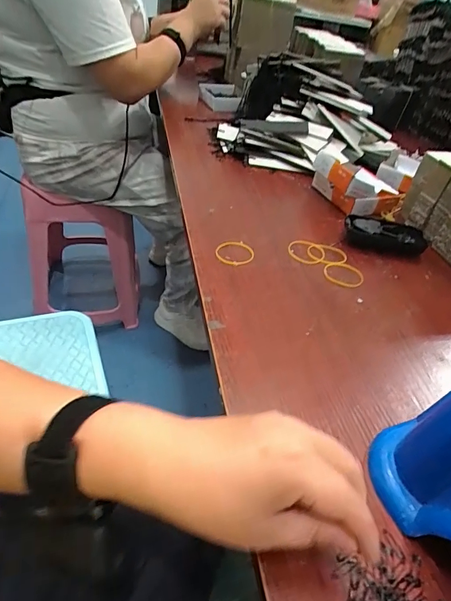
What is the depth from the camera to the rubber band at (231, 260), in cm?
49.5
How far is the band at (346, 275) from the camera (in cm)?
49.7
